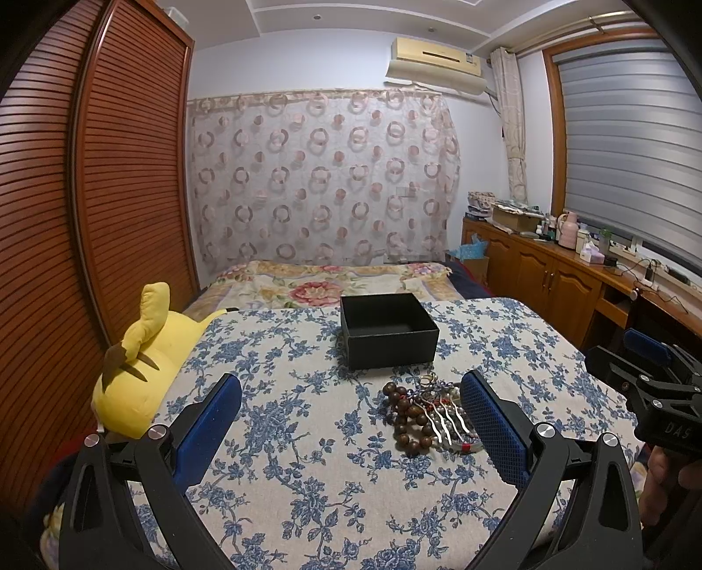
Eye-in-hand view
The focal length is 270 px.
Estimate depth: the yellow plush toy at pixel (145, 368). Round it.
46 centimeters

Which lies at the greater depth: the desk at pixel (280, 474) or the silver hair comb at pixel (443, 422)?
The silver hair comb

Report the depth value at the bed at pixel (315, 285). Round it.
139 centimeters

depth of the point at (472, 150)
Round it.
201 centimeters

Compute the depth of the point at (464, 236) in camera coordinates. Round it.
229 centimeters

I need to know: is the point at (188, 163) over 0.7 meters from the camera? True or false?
True

